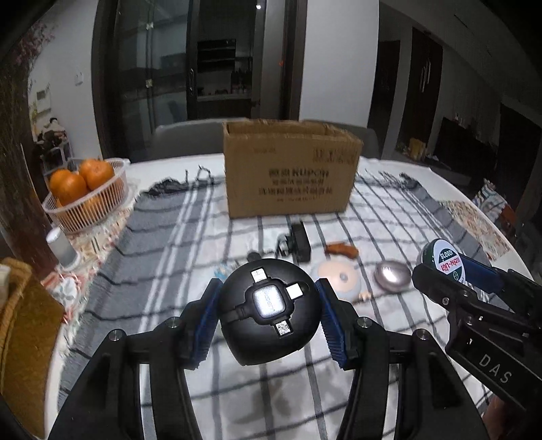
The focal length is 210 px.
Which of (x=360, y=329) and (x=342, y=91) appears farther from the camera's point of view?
(x=342, y=91)

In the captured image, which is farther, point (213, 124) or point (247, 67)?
point (247, 67)

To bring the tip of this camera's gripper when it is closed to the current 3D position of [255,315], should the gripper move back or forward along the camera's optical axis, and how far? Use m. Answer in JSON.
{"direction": "back", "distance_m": 0.041}

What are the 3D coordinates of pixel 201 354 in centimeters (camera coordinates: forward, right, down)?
(7.0, -2.7, 5.0)

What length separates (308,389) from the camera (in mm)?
164

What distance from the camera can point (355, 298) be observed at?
0.771 ft

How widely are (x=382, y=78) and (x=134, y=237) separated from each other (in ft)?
11.65

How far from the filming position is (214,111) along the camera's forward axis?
284.5cm

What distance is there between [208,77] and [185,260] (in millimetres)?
3669

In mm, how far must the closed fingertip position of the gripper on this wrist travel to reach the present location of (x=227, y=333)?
46

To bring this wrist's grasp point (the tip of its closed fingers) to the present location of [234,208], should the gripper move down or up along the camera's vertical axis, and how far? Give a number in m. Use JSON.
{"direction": "up", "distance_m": 0.071}

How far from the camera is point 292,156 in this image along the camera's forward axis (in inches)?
12.01

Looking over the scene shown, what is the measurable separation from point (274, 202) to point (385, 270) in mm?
213

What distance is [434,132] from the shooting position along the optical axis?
7.007ft

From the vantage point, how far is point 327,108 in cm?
130.3

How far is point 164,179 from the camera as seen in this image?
1.505 ft

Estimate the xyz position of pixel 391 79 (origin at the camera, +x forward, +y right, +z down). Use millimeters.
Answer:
(2009, 1762, -2170)

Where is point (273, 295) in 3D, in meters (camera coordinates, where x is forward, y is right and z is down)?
(0.095, 0.003, 0.031)

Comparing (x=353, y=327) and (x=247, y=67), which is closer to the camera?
(x=353, y=327)

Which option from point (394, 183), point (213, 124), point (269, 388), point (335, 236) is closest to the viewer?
point (269, 388)

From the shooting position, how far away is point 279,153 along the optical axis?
297 millimetres

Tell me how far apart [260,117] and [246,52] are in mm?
2119

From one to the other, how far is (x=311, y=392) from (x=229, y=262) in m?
0.20

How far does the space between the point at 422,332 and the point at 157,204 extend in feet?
1.53

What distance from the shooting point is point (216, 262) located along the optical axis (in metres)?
0.29

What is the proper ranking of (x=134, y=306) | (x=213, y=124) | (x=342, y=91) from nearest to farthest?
(x=134, y=306)
(x=213, y=124)
(x=342, y=91)

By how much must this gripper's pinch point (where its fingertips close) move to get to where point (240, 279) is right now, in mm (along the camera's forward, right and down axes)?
(-28, -14, -10)
